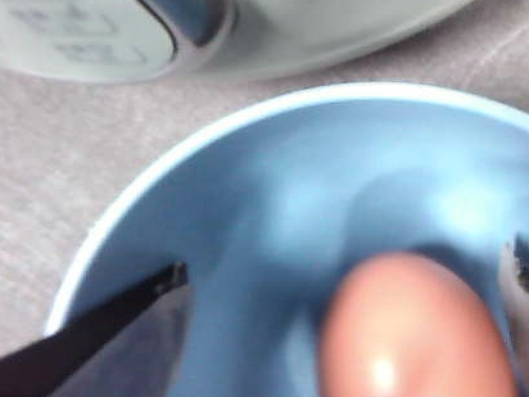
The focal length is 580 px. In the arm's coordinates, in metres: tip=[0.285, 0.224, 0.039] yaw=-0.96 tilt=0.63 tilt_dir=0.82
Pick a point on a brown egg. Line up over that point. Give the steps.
Brown egg: pixel (417, 375)
Where the gripper would land: (350, 278)
Gap right in the image ≈ 0.015 m
Gap up in the image ≈ -0.020 m
Image right, in the arm's axes = (cos(yaw), sin(yaw)) = (cos(-0.96), sin(-0.96)) = (0.574, -0.819)
Image up, in the arm's axes = (-sin(yaw), cos(yaw)) = (0.819, 0.574)
Move = gap right × image right + gap up × image up = 0.015 × (0.574, -0.819) + (-0.020) × (0.819, 0.574) = (-0.008, -0.024) m
Goal = tip + move = (0.285, 0.224) + (-0.008, -0.024) = (0.277, 0.200) m
Length of the move = √((-0.008)² + (-0.024)²) = 0.025 m
Lined up to begin with (within 0.02 m)? 0.025 ≥ 0.02, so no
